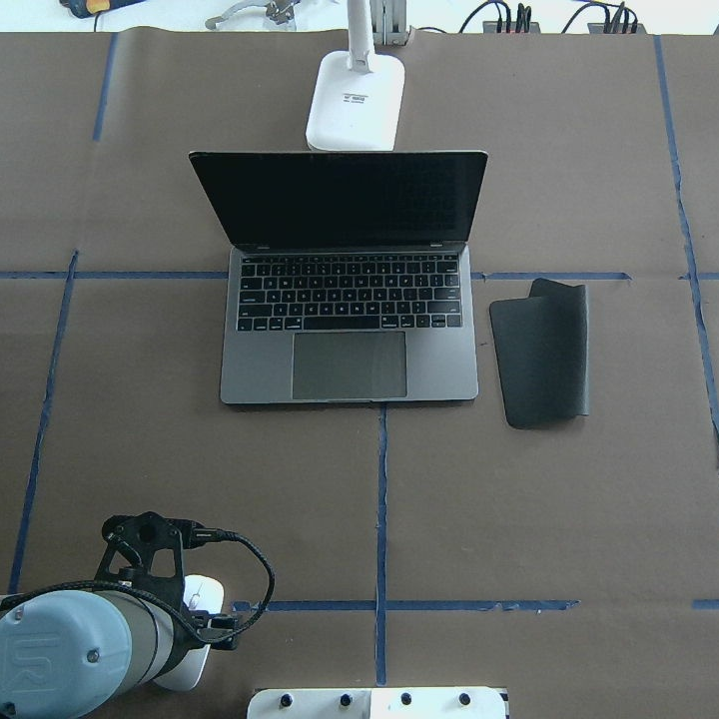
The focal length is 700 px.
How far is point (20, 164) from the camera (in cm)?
94.8
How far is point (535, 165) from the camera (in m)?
0.962
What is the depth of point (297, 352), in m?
0.851
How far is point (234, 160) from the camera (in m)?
0.936
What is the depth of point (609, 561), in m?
0.774
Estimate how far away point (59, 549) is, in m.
0.769
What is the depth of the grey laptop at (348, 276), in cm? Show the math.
Edge pixels: (227, 276), (470, 276)
True size ≈ 31.0 cm
Apparent size = 470 − 227 = 243 px
Depth = focal length × true size ÷ apparent size = 700 × 31.0 ÷ 243 = 89.3 cm
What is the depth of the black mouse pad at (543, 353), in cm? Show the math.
Edge pixels: (498, 353), (588, 353)
True size ≈ 10.8 cm
Apparent size = 588 − 498 = 90 px
Depth = focal length × true size ÷ apparent size = 700 × 10.8 ÷ 90 = 84.0 cm
